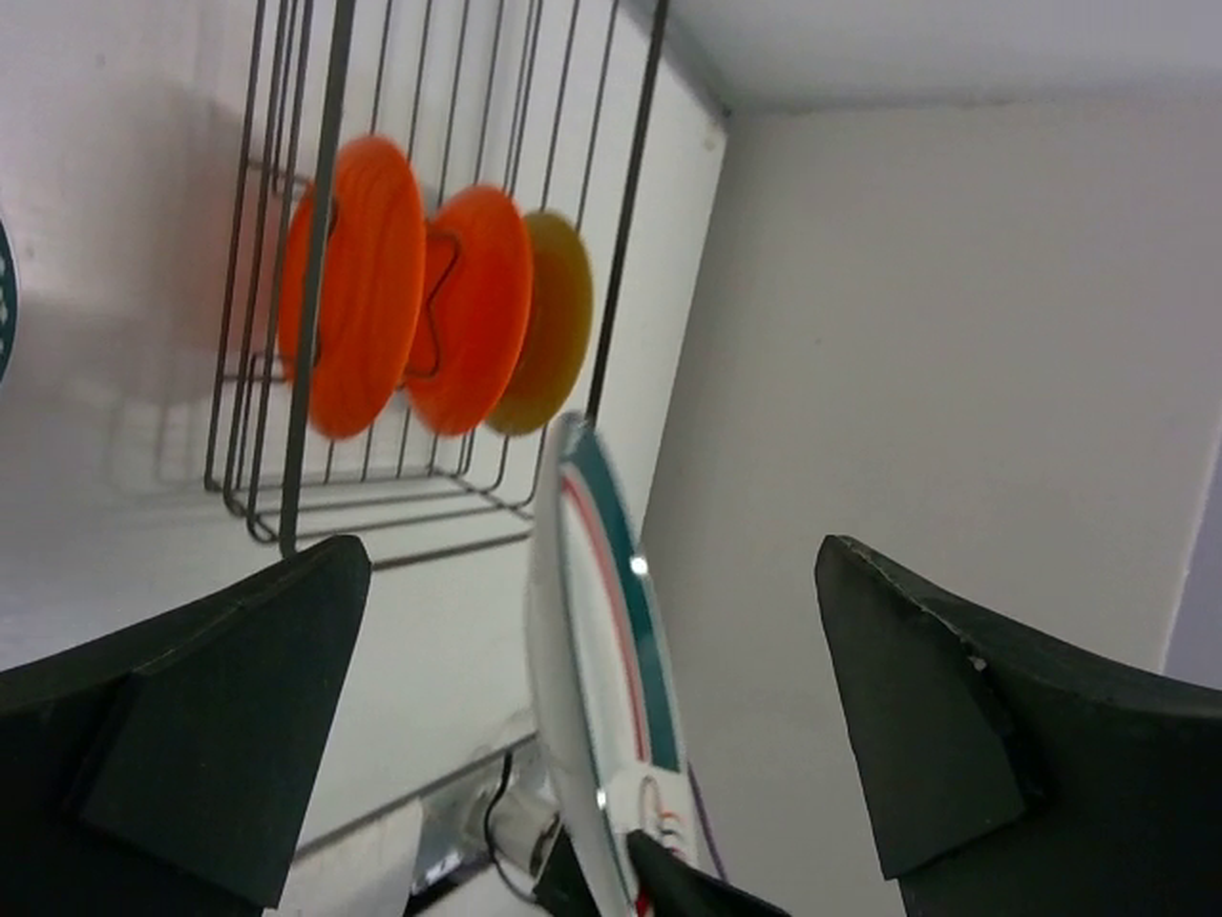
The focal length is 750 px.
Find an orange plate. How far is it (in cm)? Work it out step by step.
Location: (478, 262)
Endpoints: (452, 434), (492, 188)
Size in pixels = sqrt((492 - 452)^2 + (434 - 188)^2) = 249 px
True size ≈ 13.8 cm
Depth = focal length * true size / size in pixels = 750 * 13.8 / 249 = 41.6 cm
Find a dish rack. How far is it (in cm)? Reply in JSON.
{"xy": [493, 90], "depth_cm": 52.6}
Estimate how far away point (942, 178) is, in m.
0.818
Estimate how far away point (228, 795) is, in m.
0.097
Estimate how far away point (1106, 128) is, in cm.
73.7
